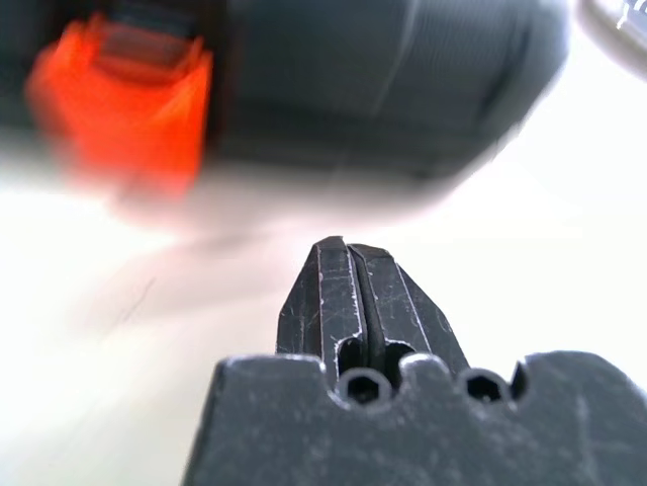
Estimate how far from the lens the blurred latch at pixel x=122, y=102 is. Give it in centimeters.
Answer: It's roughly 8.5 centimeters from the lens.
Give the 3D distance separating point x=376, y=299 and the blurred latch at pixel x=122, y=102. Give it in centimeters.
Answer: I'd say 6.7 centimeters.
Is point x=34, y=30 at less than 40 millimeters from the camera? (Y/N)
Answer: N
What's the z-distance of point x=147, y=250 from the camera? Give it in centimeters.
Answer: About 10.7 centimeters.
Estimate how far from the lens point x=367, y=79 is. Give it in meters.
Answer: Its depth is about 0.096 meters.
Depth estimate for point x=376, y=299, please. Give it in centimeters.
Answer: That's 7.0 centimeters.
